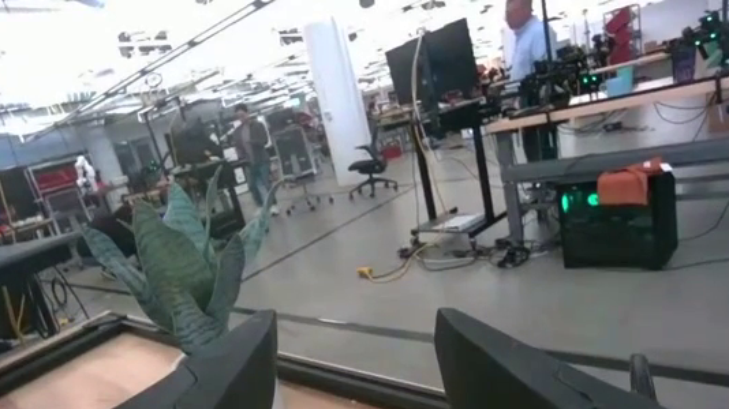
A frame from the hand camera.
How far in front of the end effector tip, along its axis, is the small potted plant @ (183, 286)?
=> 23.7cm
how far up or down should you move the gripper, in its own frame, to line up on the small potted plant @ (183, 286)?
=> Down: 10.3cm
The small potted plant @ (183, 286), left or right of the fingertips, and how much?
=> Left: 11.9cm
